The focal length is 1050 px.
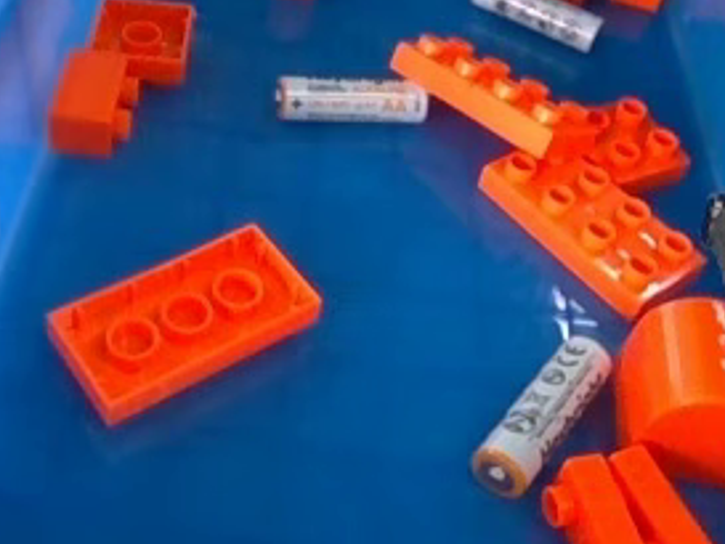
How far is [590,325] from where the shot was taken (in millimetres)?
276

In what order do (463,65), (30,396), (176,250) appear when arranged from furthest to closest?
(463,65) > (176,250) > (30,396)

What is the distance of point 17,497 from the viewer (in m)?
0.215

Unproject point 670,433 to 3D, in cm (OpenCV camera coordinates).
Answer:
(6.6, 3.4, 23.8)

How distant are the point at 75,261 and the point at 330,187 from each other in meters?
0.075

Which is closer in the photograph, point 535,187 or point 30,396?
point 30,396

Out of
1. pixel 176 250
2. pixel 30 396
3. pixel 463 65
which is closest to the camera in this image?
pixel 30 396

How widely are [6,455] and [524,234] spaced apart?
148 mm

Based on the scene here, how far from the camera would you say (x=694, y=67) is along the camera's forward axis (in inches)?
13.67

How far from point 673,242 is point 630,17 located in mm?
116

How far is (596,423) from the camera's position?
25.6 cm

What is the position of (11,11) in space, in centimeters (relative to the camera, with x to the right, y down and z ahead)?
(-8.3, -6.2, 23.8)

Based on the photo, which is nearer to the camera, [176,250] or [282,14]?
[176,250]

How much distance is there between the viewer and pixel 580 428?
0.254 metres

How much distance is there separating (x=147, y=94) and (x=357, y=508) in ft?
0.461

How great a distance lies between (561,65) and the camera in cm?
34.8

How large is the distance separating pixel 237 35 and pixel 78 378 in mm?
142

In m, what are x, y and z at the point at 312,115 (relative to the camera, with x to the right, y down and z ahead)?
(-0.015, -0.046, 0.305)

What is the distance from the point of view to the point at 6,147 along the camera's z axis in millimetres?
245

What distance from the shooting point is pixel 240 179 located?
11.35 inches

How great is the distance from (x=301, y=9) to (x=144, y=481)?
181mm

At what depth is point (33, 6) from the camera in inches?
9.98

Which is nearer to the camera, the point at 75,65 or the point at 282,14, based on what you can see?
the point at 75,65
